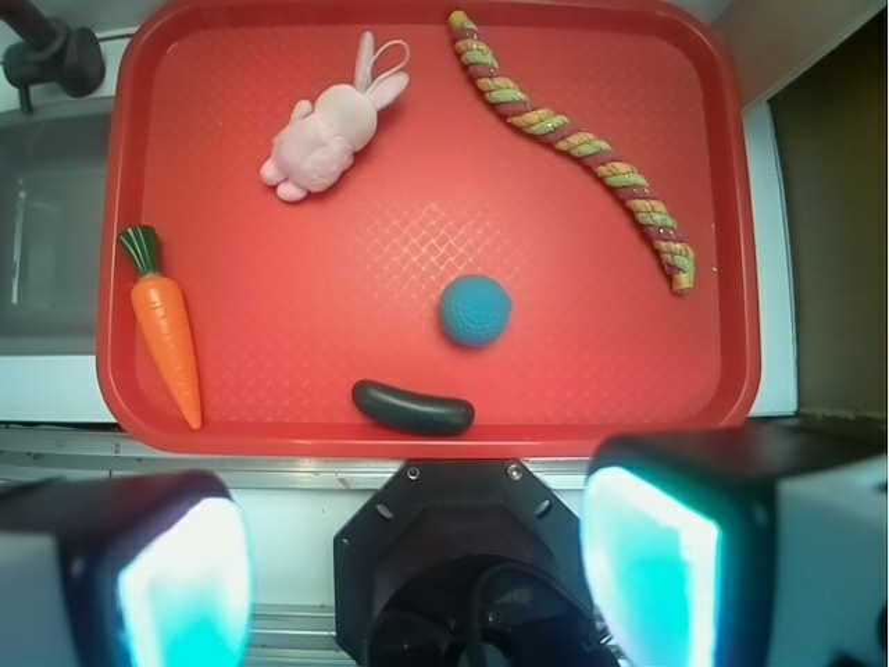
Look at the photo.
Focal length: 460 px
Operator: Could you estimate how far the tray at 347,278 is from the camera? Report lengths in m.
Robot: 0.282 meters
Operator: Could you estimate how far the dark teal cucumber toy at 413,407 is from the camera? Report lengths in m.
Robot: 0.261 meters
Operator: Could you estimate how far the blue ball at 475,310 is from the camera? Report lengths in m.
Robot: 0.246 meters
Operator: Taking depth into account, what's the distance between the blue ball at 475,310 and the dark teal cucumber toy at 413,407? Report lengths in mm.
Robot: 65 millimeters
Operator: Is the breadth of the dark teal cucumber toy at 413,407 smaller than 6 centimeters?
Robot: yes
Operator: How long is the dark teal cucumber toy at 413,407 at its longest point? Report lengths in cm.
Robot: 6.9 centimeters
